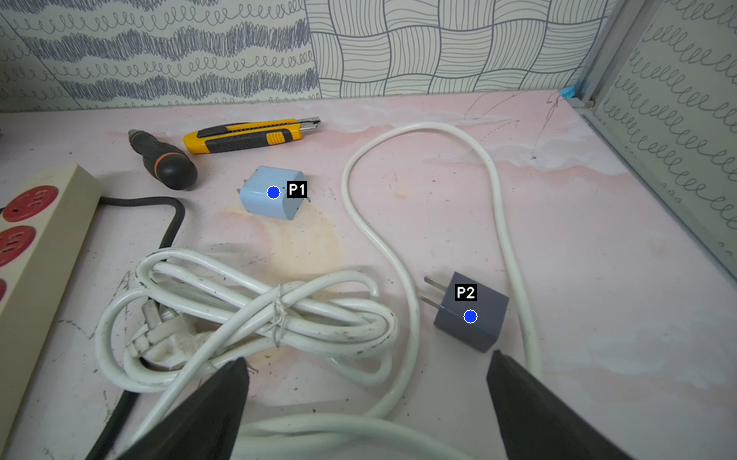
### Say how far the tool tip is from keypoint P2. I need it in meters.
0.079

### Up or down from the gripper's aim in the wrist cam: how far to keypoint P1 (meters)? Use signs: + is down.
-0.013

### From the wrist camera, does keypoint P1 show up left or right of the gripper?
left

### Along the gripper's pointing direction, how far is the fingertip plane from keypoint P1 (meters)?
0.146

